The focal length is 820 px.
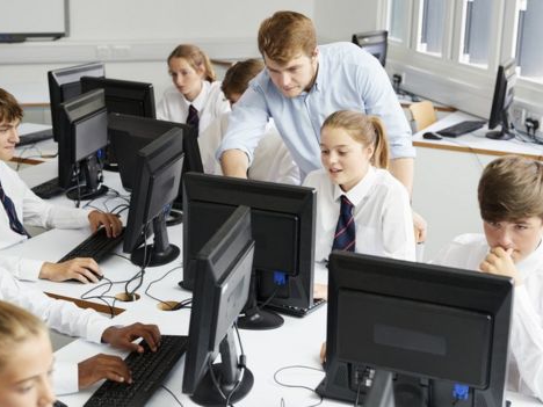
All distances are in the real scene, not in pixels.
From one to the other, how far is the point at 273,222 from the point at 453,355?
692 millimetres

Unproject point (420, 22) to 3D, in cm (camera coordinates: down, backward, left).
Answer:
(-140, -632, -115)

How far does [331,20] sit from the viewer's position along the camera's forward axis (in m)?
7.40

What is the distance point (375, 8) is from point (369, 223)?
4371 mm

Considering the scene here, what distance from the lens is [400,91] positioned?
653cm

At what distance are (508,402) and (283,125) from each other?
1.59m

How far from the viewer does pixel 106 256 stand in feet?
9.70

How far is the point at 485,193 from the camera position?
2.10m

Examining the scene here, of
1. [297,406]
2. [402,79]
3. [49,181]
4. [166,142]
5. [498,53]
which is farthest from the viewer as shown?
[402,79]

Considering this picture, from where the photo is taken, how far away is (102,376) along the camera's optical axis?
2029 millimetres

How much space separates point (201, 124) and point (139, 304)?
203 centimetres

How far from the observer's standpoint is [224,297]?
1.80 metres

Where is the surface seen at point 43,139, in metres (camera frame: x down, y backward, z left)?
(-0.38, -4.77, 1.34)

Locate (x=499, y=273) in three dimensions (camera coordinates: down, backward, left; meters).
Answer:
(0.17, -1.95, -0.54)

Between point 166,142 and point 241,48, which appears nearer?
point 166,142

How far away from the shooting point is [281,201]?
2257mm

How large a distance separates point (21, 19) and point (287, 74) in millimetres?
4630

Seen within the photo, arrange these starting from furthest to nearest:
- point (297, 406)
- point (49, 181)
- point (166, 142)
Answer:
point (49, 181), point (166, 142), point (297, 406)

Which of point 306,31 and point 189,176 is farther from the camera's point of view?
point 306,31

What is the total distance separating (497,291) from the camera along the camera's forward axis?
1.68m

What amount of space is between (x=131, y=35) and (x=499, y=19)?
3.38 metres

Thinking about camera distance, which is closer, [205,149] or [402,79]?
[205,149]

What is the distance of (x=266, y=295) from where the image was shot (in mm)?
2358
